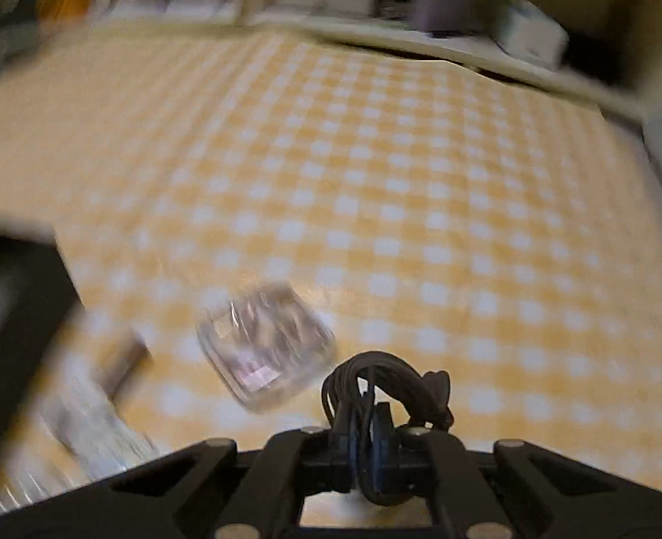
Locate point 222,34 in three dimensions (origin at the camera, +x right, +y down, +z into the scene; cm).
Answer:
(-17.1, -36.3, 58.0)

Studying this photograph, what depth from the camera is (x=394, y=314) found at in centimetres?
29.4

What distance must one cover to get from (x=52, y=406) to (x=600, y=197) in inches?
20.85

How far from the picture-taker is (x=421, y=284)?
1.018 ft

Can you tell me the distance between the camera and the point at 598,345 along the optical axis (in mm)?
279

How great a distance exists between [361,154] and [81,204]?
0.272m

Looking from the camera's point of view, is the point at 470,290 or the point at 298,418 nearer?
the point at 298,418

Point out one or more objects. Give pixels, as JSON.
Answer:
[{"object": "clear plastic case", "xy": [266, 347]}]

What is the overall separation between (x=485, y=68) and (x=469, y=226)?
362 mm

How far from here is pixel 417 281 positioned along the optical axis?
1.021 ft

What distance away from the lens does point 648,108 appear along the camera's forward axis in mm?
526

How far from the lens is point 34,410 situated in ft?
0.723

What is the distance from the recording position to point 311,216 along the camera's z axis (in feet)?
1.153

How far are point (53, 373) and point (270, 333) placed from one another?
0.157m

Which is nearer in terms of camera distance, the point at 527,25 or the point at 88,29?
the point at 527,25

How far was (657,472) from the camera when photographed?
8.28 inches

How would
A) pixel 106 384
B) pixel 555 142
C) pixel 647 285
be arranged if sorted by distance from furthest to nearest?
pixel 555 142, pixel 647 285, pixel 106 384

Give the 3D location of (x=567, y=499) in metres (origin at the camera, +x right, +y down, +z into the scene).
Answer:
(0.039, 0.037, 0.056)
